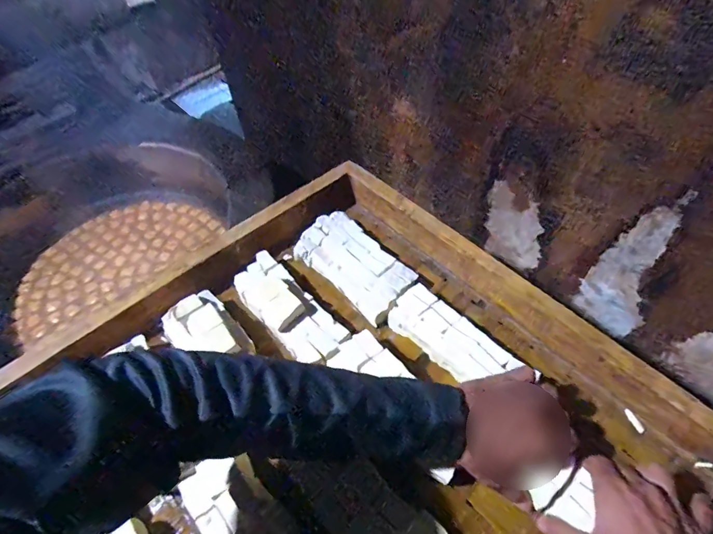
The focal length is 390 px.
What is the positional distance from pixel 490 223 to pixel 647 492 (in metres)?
0.65

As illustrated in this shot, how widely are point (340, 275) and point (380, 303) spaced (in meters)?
0.07

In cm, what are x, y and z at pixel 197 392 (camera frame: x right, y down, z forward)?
(-10.3, 8.1, 25.5)

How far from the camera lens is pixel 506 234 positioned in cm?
87.2

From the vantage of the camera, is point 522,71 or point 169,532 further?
point 522,71

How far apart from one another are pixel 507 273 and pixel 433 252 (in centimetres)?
10.7

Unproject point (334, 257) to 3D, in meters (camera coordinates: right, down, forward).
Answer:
(-0.030, -0.013, 0.535)

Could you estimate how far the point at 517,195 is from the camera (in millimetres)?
795

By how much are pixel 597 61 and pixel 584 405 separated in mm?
466

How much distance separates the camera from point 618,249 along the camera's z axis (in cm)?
67.7

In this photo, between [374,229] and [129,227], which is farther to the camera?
[129,227]

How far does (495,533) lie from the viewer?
1.168 feet

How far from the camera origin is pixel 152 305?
1.659 ft

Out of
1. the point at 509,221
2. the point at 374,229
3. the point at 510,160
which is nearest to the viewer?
the point at 374,229

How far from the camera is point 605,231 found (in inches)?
26.70

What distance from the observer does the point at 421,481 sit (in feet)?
1.21

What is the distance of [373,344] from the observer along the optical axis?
1.458 feet

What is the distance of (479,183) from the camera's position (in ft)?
2.82

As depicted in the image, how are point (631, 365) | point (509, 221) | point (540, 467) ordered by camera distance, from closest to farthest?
1. point (540, 467)
2. point (631, 365)
3. point (509, 221)

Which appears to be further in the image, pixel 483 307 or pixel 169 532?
pixel 483 307

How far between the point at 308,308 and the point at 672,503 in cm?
37.2

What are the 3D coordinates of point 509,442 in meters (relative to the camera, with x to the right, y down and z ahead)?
(0.128, 0.147, 0.329)

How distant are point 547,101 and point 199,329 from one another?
25.03 inches
